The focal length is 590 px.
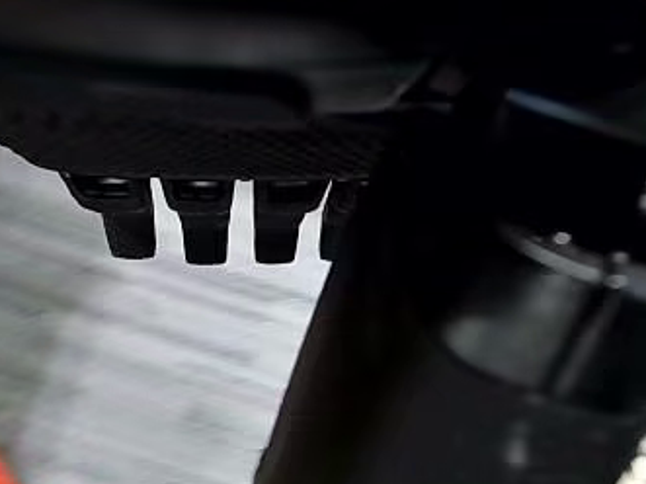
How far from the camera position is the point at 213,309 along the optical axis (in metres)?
0.705

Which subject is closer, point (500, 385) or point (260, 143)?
point (500, 385)

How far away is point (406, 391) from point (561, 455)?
0.56 inches

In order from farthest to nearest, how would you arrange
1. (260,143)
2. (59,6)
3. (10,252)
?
(10,252) → (260,143) → (59,6)

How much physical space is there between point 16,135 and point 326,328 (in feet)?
0.188

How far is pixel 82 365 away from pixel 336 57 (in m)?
0.676

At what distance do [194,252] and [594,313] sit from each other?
0.148m

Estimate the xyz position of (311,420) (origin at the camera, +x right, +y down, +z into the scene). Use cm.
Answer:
(-0.1, 1.9, 6.2)

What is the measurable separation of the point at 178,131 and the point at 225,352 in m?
0.626

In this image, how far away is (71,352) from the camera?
655 millimetres

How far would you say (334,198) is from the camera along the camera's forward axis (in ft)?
0.480

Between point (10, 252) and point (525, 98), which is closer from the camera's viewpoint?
point (525, 98)

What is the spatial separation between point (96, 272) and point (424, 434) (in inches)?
27.72

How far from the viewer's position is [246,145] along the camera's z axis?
0.290 feet

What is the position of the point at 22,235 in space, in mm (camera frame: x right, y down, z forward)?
(-365, -9, 701)

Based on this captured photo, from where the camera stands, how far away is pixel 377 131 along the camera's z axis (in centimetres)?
7.1

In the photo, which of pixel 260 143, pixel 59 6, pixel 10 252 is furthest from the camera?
pixel 10 252

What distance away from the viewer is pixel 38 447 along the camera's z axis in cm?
60.7

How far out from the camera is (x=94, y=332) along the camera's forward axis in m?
0.669

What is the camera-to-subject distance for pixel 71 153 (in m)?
0.092

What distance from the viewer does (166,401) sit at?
651 millimetres

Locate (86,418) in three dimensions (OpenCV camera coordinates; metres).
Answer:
(-0.265, 0.198, 0.628)
